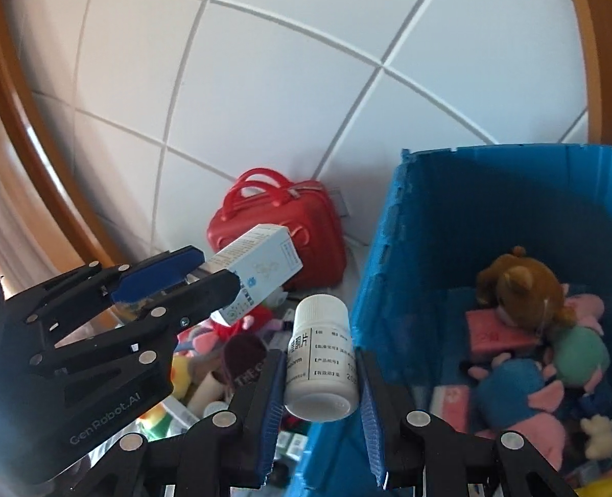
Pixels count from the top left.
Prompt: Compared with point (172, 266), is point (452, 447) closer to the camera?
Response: yes

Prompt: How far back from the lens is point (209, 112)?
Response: 71.1 cm

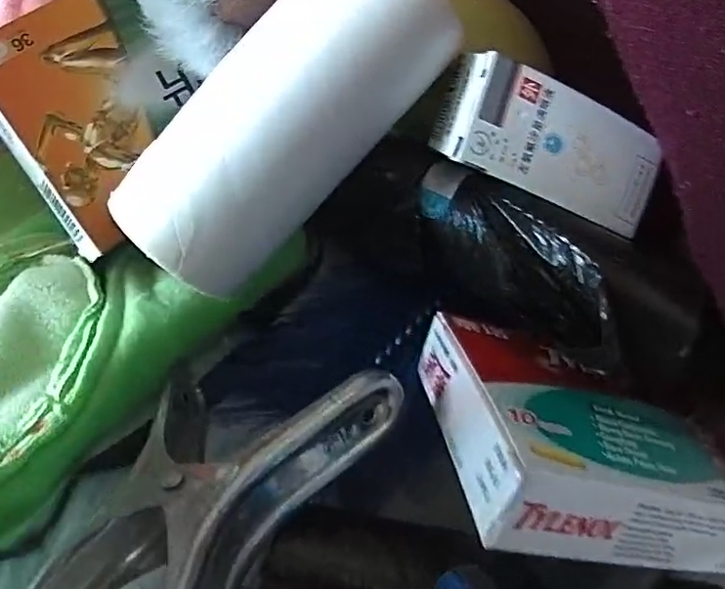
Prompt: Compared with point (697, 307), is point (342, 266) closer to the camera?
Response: no

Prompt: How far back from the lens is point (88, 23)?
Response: 17.3 cm

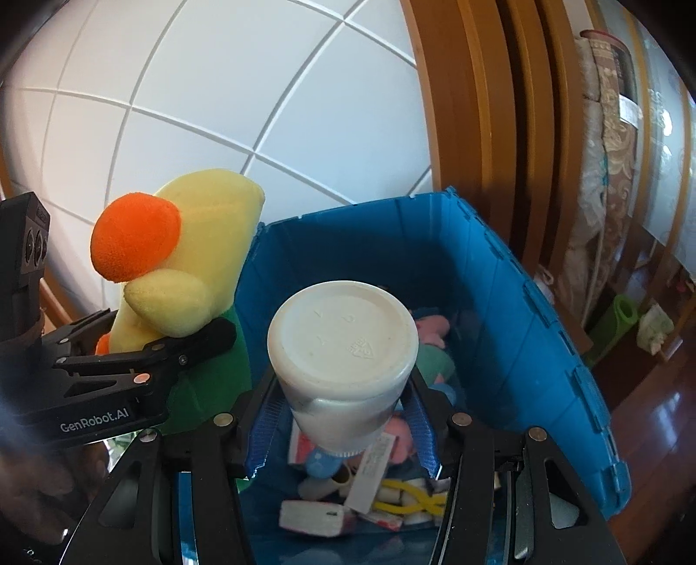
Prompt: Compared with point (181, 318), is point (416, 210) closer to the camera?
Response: no

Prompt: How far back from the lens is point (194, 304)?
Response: 10.5 cm

